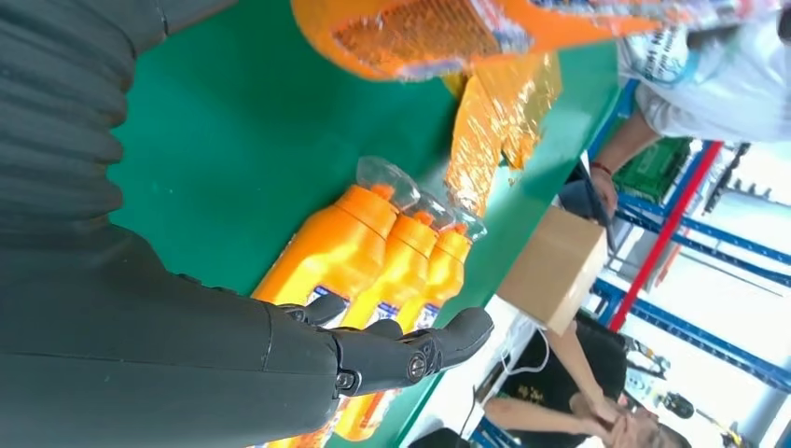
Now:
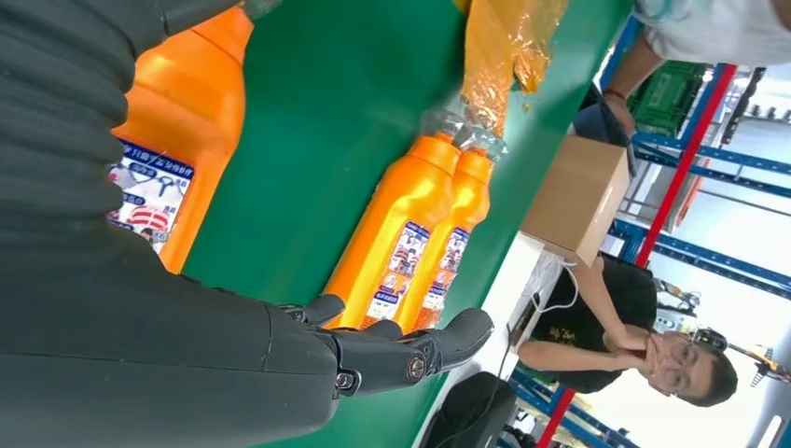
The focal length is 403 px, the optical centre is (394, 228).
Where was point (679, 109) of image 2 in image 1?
[665, 178]
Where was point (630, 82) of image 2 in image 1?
[619, 157]
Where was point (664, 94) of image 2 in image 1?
[652, 162]
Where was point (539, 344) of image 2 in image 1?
[506, 402]
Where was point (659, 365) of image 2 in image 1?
[620, 444]
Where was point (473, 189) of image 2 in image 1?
[448, 267]
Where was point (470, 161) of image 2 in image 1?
[448, 239]
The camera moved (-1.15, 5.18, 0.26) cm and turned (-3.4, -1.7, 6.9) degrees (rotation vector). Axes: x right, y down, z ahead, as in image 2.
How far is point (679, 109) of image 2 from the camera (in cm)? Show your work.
Same point in image 1: (665, 178)
Lens distortion: small
Corrected for the turn = (665, 178) rotated by (3.4, 1.7, -6.9) degrees = (676, 118)
Parallax in y = 118 - 109 = 9 px, too small to triangulate
Estimated depth: about 211.6 cm
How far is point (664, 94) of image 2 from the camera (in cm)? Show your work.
Same point in image 1: (652, 162)
Lens distortion: small
Corrected for the turn = (652, 162) rotated by (3.4, 1.7, -6.9) degrees = (661, 103)
Parallax in y = 103 - 94 = 9 px, too small to triangulate
Estimated depth: about 215.9 cm
